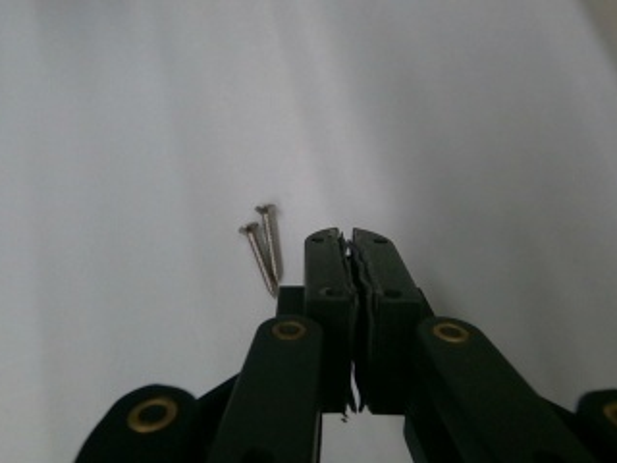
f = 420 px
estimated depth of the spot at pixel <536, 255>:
5.2 in
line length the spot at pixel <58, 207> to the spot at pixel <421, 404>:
5.7 in
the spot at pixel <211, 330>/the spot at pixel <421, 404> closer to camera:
The spot at pixel <421, 404>
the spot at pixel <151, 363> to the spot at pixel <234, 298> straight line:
1.3 in
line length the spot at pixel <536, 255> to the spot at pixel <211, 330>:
4.2 in
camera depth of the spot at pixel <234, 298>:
5.4 in
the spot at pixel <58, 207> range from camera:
6.0 in
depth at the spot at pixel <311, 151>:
5.9 in
